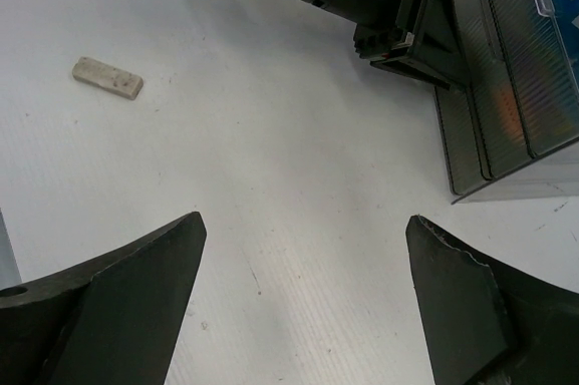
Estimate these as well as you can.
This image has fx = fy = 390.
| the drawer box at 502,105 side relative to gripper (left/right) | right |
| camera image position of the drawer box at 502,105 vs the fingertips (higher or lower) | higher |
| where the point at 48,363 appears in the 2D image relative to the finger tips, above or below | below |
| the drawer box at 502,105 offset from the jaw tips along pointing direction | 6.2 inches |
